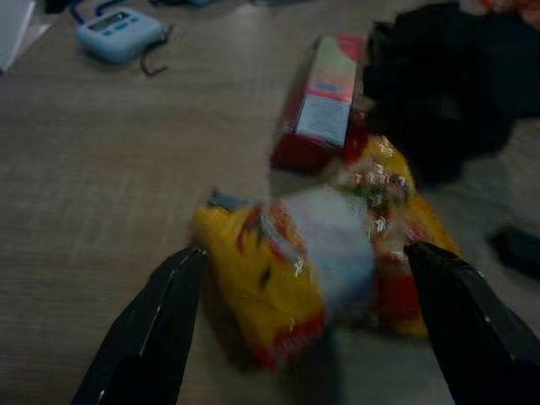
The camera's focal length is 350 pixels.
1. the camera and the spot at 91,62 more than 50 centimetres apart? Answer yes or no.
no
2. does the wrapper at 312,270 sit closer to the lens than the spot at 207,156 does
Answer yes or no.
yes
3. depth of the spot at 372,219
13 centimetres
